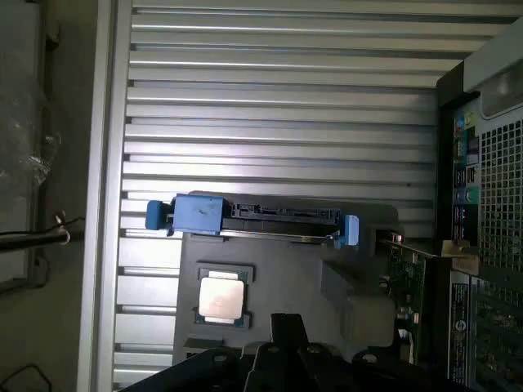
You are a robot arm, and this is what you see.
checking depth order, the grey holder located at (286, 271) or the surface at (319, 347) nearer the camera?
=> the surface at (319, 347)
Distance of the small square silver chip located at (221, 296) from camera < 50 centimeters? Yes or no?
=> yes
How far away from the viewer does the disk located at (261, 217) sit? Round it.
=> 18 centimeters
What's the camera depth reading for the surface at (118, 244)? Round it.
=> 34 centimeters
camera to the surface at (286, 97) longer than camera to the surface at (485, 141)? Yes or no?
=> yes
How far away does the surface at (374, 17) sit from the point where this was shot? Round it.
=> 34 centimeters
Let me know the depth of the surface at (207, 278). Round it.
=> 31 centimeters
